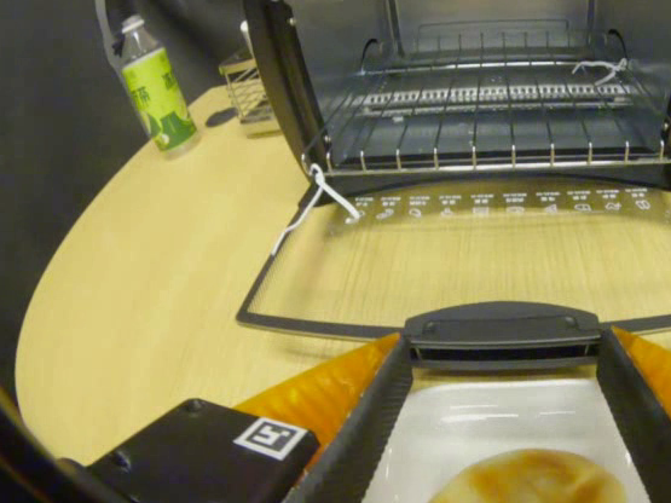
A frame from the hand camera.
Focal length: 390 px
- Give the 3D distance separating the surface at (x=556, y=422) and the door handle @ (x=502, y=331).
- 6.2 cm.
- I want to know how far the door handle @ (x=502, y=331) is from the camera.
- 14.1 cm.
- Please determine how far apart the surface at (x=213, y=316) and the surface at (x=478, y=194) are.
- 22.2 cm.
